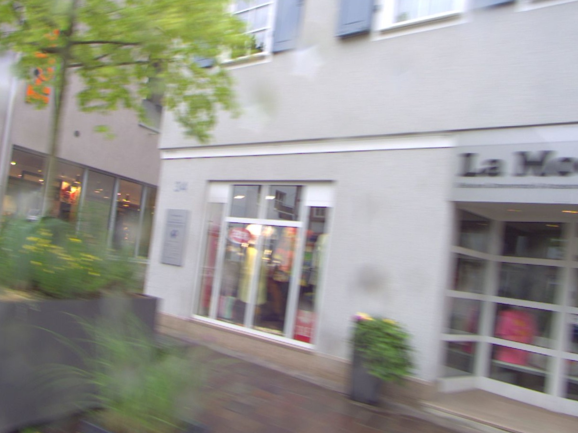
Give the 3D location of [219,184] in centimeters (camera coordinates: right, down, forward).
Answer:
(-113, -49, 750)

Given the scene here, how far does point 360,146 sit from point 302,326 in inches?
95.8

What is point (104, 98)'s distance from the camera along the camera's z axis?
3.67 meters

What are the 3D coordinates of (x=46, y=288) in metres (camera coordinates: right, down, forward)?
(-1.75, 0.50, 3.21)

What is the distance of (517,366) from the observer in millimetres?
6285

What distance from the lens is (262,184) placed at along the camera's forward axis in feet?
23.0

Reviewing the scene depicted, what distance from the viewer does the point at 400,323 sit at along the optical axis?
548 centimetres

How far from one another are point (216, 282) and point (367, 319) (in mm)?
3354

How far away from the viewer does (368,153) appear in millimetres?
6068

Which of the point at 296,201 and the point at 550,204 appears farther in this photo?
the point at 296,201

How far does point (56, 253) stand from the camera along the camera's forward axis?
319 centimetres

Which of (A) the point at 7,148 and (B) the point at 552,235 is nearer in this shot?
(A) the point at 7,148

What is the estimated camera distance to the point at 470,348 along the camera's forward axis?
6983 mm

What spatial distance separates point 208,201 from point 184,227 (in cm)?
59

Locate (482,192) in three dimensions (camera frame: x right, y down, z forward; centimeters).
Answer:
(204, -23, 527)

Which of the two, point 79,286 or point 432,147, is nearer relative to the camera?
point 79,286

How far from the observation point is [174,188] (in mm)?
7987

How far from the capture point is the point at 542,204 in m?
4.97

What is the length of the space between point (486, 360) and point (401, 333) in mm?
1962

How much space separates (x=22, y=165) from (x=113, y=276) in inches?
593

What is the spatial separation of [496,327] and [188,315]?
452 centimetres

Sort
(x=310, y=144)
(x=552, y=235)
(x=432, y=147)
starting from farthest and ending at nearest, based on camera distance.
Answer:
(x=552, y=235), (x=310, y=144), (x=432, y=147)

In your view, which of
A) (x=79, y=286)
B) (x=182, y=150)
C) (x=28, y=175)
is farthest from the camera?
(x=28, y=175)
